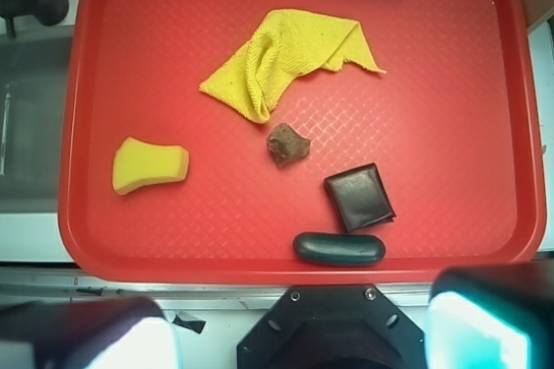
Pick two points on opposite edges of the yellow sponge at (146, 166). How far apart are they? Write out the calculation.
Real size: about 5.9 cm
Edge pixels: (113, 166), (188, 166)
Size in the image = 188 - 113 = 75 px
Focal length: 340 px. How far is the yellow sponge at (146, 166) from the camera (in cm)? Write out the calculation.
Depth = focal length * real size / size in the image = 340 * 5.9 / 75 = 26.7 cm
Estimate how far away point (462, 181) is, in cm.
28.3
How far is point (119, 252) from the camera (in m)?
0.279
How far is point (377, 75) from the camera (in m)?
0.289
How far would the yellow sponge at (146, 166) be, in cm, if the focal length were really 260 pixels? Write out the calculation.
Depth = focal length * real size / size in the image = 260 * 5.9 / 75 = 20.5 cm
